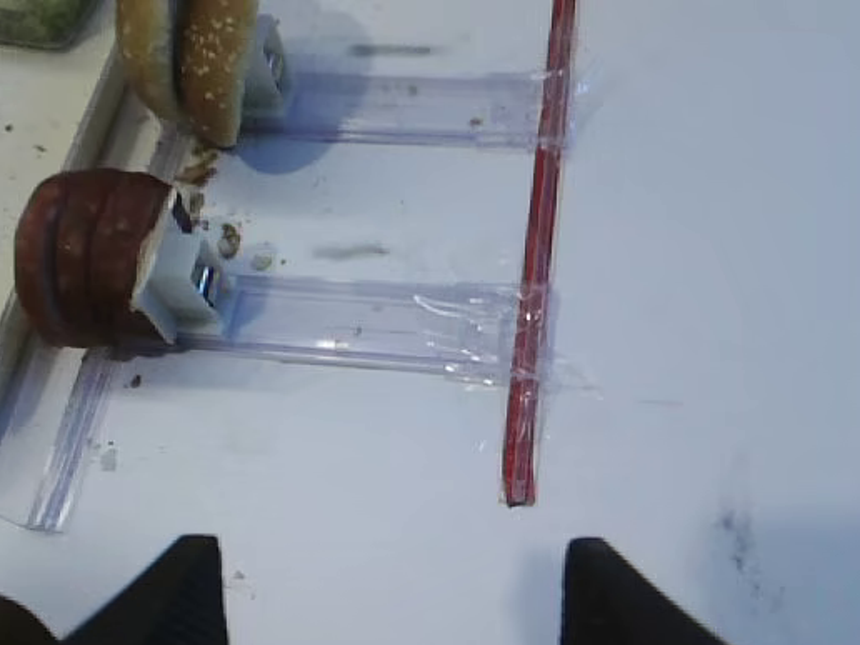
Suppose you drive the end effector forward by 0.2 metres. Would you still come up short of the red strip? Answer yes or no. no
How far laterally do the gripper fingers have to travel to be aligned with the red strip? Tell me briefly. It's 0.046 metres to the right.
